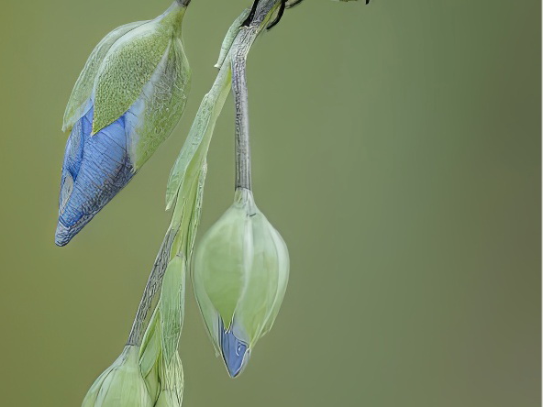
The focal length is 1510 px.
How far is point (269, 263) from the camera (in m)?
0.05
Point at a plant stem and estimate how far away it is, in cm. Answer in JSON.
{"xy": [205, 140], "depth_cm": 5.3}
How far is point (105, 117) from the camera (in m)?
0.06
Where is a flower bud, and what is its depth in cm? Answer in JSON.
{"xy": [121, 114], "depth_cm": 5.6}
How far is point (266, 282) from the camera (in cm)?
5.3
